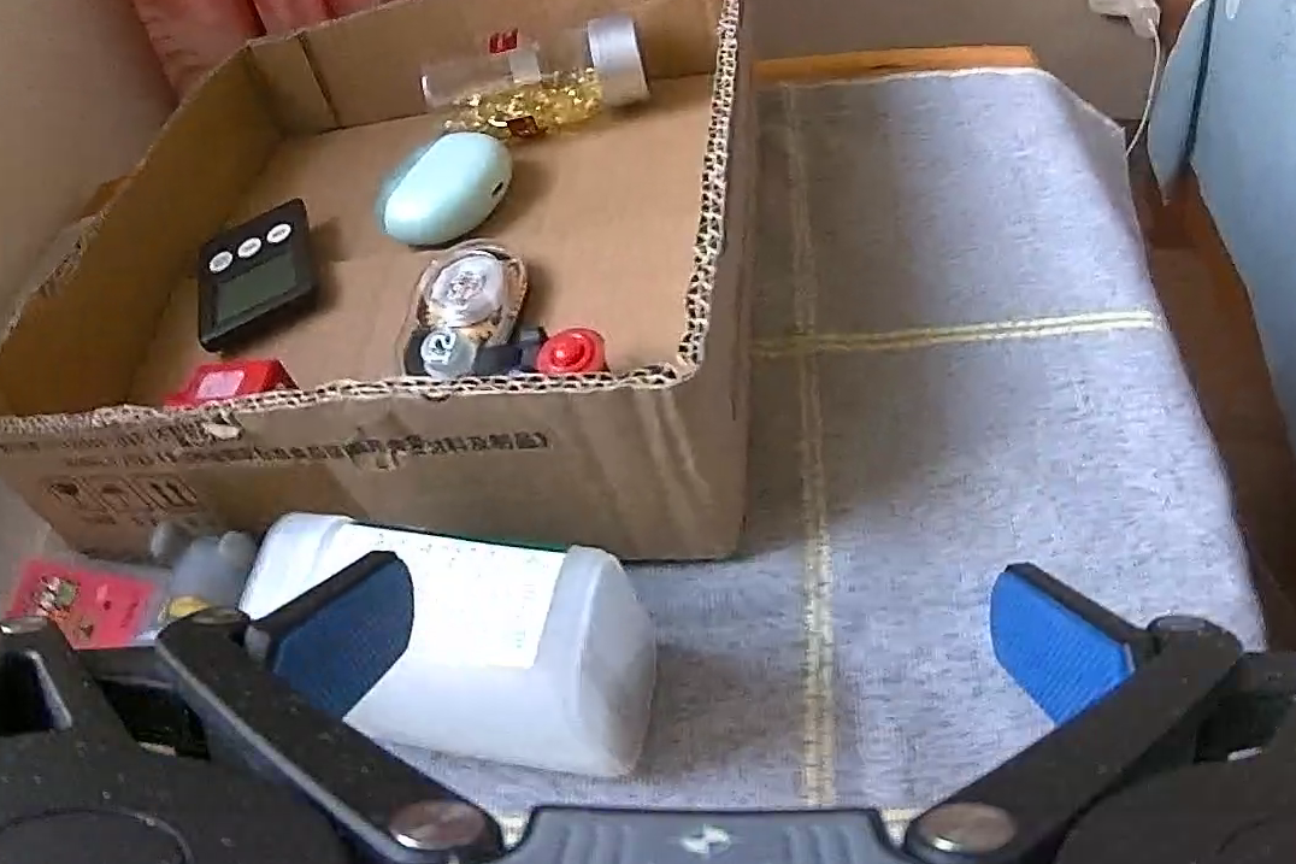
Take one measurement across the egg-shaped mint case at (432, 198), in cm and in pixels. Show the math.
Real size ≈ 5.8 cm
Edges: (385, 233), (506, 146)
Size in pixels = √((506 - 385)² + (233 - 146)²) = 149 px
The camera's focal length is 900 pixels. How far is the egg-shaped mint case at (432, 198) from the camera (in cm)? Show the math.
Distance from the camera = focal length × real size / size in pixels = 900 × 5.8 / 149 = 35.0 cm
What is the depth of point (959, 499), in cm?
24.1
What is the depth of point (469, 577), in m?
0.176
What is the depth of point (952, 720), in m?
0.199
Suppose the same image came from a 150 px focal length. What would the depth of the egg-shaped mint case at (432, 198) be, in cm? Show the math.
Distance from the camera = focal length × real size / size in pixels = 150 × 5.8 / 149 = 5.8 cm
